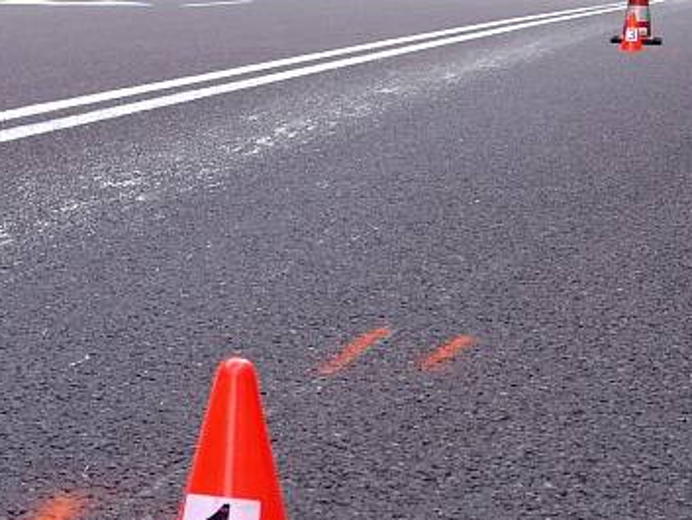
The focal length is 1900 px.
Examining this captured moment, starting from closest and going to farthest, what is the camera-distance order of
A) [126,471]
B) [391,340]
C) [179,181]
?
[126,471]
[391,340]
[179,181]

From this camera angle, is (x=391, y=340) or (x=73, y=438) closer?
(x=73, y=438)

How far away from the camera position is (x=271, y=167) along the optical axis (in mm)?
7218

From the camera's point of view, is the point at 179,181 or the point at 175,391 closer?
the point at 175,391

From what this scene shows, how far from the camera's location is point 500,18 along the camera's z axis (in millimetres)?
19879

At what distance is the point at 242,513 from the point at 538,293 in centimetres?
254

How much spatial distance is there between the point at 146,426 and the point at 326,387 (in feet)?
1.55

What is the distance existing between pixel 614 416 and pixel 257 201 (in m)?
2.81

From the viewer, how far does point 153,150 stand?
25.3 feet

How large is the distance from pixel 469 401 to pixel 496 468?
476mm

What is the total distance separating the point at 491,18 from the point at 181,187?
44.5 feet

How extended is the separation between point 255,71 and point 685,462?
329 inches

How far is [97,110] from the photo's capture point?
918cm

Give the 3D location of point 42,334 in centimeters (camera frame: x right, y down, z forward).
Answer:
(-70, 17, 440)

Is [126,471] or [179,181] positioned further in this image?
[179,181]

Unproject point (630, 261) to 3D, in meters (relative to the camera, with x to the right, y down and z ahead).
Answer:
(0.81, 0.01, 5.43)

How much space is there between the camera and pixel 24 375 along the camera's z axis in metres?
4.02

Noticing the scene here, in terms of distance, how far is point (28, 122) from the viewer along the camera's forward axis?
8.61 meters

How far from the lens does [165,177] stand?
6.91 meters

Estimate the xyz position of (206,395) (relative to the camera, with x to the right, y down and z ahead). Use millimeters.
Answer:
(-280, 272, 3850)

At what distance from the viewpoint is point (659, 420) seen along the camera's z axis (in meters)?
3.73

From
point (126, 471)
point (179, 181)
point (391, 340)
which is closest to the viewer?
point (126, 471)

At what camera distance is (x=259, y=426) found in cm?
257
